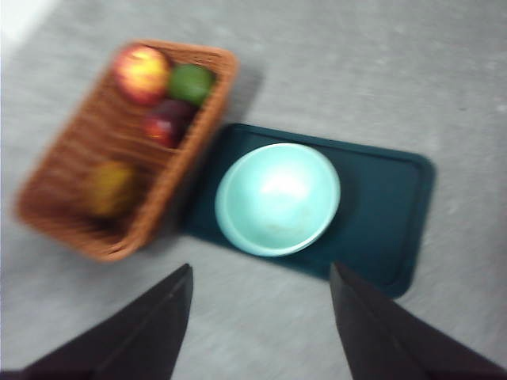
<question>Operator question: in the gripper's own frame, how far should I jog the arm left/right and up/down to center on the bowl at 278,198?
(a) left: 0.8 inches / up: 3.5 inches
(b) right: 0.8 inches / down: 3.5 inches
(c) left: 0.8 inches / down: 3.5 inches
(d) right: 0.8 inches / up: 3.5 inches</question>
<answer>(b)</answer>
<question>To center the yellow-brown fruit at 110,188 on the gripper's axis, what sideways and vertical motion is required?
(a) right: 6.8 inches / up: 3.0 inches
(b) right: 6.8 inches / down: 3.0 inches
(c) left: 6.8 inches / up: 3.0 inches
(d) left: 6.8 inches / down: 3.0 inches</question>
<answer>(d)</answer>
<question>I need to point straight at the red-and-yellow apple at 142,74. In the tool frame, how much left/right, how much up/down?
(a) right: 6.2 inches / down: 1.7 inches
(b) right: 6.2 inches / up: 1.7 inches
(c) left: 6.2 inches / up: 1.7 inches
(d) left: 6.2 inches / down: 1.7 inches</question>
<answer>(c)</answer>
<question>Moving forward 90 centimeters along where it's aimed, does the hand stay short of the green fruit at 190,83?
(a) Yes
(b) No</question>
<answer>(b)</answer>
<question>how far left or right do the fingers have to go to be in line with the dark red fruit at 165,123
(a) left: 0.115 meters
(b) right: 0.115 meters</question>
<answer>(a)</answer>
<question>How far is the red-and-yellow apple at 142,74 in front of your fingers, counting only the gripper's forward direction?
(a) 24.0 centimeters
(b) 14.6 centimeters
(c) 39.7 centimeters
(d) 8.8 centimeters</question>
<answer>(c)</answer>
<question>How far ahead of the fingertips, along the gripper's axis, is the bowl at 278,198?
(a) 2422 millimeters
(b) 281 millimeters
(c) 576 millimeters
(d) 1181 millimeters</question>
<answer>(b)</answer>
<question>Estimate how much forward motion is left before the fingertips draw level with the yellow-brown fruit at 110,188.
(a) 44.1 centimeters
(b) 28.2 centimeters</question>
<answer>(b)</answer>
